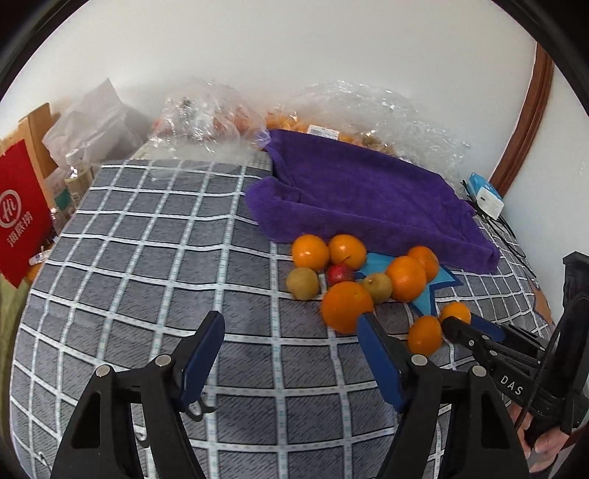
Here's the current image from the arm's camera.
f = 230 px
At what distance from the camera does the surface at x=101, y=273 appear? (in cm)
~14.3cm
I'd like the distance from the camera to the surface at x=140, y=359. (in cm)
~11.3cm
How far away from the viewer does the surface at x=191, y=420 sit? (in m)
~0.099m
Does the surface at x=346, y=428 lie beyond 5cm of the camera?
yes
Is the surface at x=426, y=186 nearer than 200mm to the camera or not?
no
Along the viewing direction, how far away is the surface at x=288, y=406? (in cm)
~11.7cm
